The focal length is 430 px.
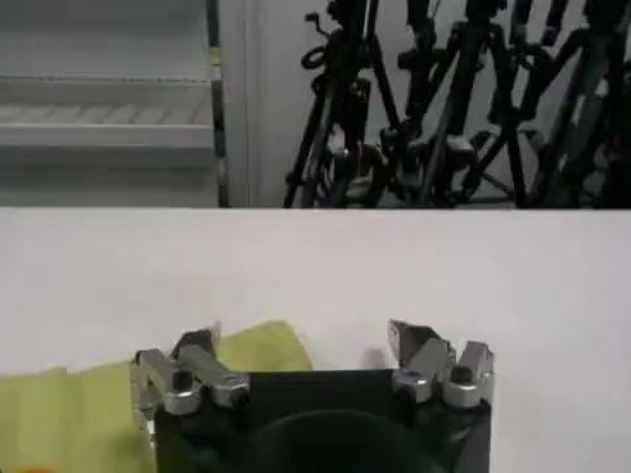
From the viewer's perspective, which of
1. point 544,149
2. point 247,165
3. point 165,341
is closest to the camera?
point 165,341

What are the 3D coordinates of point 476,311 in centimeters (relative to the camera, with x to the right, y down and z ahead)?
(10.0, 4.7, 26.8)

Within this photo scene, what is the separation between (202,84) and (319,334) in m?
0.964

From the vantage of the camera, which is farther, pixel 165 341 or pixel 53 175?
pixel 53 175

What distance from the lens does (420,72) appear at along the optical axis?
868mm

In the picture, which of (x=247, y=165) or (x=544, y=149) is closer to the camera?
(x=544, y=149)

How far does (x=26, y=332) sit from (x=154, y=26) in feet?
3.249

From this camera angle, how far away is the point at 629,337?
0.839ft

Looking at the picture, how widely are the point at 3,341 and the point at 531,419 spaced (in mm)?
276

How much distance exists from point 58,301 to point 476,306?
26.0cm

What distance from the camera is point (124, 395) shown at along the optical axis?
7.79 inches

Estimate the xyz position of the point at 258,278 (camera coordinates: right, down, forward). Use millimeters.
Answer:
(-38, 28, 284)

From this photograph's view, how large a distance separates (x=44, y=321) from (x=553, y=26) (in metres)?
1.220

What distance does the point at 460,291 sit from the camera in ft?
0.937

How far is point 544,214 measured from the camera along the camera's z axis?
0.387m

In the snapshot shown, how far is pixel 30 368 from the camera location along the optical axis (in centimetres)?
20.8

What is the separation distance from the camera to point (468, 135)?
1108mm

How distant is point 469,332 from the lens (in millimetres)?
251

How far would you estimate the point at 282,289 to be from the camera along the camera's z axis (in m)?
0.276

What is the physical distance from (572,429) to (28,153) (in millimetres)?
1323

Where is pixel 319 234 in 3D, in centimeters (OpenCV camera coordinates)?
(0.3, -0.1, 33.7)

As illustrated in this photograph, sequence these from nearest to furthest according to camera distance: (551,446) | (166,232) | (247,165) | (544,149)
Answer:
1. (551,446)
2. (166,232)
3. (544,149)
4. (247,165)

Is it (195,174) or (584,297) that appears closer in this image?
(584,297)
